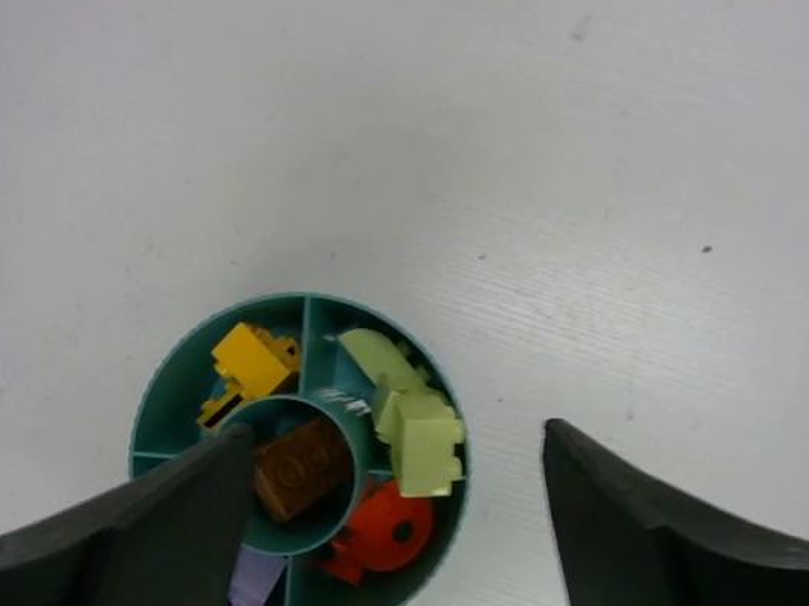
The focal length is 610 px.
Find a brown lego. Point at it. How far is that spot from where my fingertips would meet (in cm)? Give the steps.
Where the fingertips would meet: pixel (398, 435), depth ≈ 14.9 cm
Brown lego: pixel (302, 466), depth ≈ 26.5 cm
Forward = object depth - fingertip depth = 26.5 - 14.9 = 11.6 cm
Right of the fingertips ≈ -4.6 cm
Down from the fingertips ≈ 2.9 cm
Straight-line distance = sqrt(forward^2 + right^2 + down^2) = sqrt(11.6^2 + (-4.6)^2 + 2.9^2) = 12.8 cm
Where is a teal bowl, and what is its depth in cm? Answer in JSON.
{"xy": [313, 605], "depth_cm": 27.5}
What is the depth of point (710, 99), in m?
0.34
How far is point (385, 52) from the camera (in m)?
0.35
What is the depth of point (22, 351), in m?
0.36
